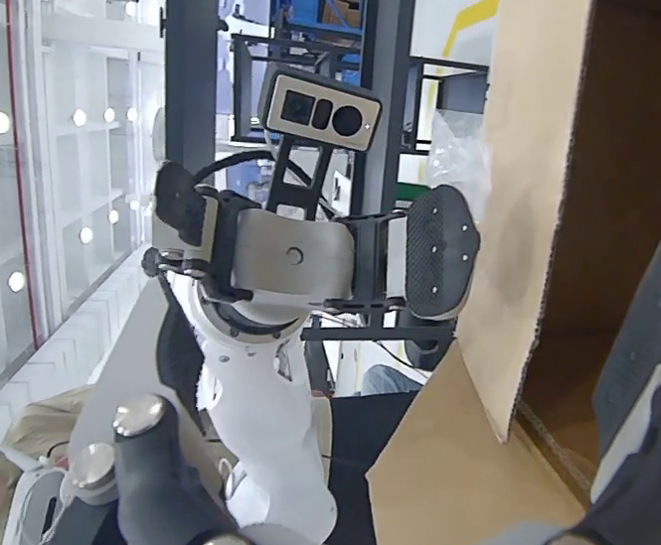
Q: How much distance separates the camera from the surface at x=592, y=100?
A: Roughly 26.9 cm
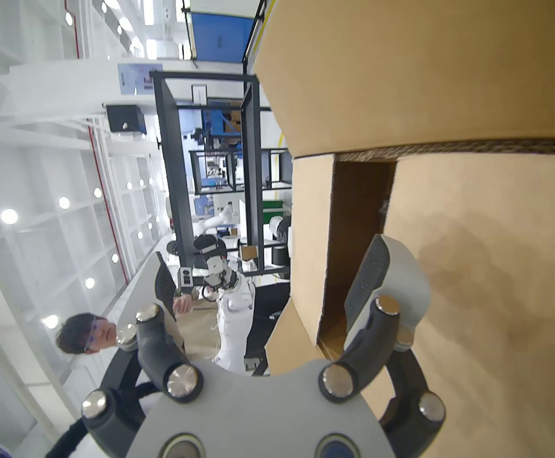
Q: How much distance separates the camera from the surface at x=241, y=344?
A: Roughly 66.1 cm
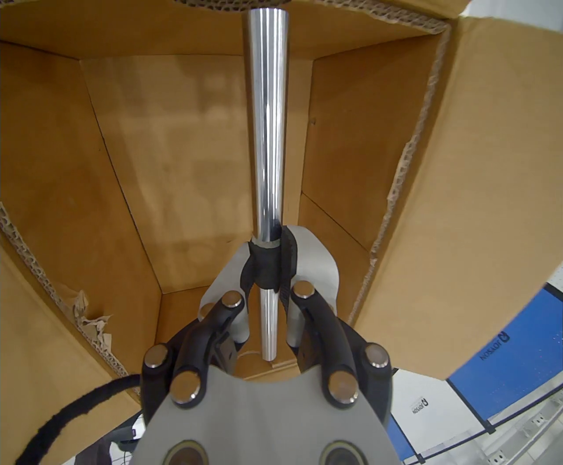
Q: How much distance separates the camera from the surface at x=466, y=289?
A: Roughly 16.2 cm
